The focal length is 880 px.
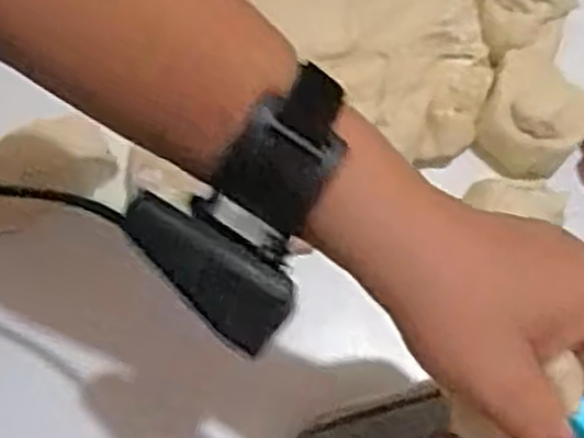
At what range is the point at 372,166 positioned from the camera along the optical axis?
31.0 centimetres

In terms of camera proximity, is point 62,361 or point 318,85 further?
point 62,361

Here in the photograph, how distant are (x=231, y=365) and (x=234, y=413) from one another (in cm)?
2.7

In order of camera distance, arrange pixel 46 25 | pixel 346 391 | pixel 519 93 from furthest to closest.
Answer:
pixel 519 93 → pixel 346 391 → pixel 46 25

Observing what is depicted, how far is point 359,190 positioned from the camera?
30.9 cm

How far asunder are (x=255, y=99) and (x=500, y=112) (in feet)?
0.944

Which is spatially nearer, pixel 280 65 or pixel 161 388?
pixel 280 65

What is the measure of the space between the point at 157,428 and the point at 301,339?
0.108m

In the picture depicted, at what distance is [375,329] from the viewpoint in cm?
55.9

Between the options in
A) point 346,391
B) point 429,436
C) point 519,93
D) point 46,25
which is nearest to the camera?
point 46,25

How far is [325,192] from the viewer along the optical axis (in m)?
0.310

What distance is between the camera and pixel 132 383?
0.520m

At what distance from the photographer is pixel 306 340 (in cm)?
56.8

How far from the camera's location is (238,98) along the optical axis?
1.012ft

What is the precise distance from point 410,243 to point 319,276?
0.256 metres

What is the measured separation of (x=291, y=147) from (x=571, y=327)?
0.397 ft

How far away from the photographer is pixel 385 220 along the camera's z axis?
31.1 centimetres

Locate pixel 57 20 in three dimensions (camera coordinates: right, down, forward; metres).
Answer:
(-0.081, -0.069, 0.307)

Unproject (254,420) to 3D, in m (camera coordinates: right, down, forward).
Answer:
(-0.021, 0.114, 0.507)

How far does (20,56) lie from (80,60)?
1.10 inches

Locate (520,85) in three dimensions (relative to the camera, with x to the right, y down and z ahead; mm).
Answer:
(147, -86, 552)

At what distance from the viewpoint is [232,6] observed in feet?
1.035

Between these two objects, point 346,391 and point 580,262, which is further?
point 346,391
